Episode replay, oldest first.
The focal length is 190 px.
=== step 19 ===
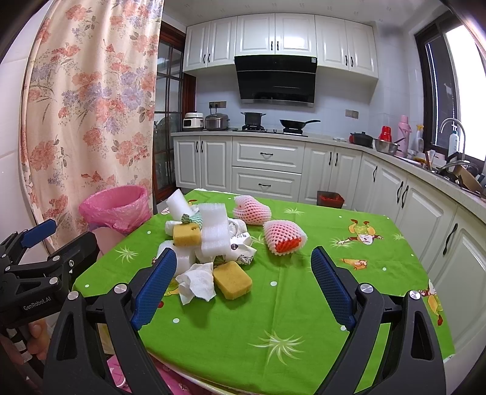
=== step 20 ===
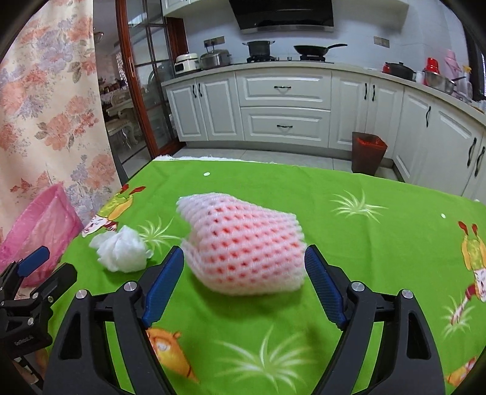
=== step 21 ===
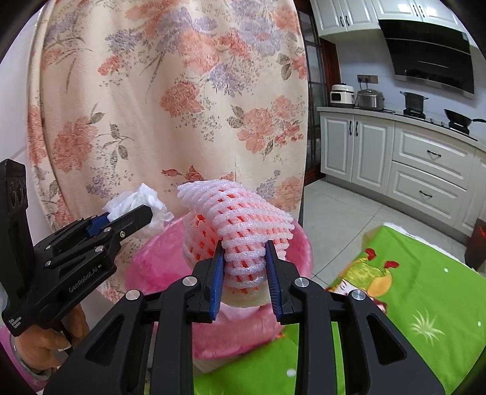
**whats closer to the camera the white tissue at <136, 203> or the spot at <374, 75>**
The white tissue at <136, 203>

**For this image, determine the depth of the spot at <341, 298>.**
2.7 inches

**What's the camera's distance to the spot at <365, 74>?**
53.2 inches

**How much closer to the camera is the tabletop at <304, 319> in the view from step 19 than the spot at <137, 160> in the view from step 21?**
2.8 inches

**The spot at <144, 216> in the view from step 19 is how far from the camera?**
19.9 inches

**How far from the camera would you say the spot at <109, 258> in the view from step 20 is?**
6.1 inches

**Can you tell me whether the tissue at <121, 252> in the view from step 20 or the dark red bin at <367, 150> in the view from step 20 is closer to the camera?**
The tissue

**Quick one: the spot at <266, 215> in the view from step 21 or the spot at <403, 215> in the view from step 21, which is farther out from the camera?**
The spot at <403, 215> in the view from step 21

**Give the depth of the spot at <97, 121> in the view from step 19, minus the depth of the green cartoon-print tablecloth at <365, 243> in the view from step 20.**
12.7 inches

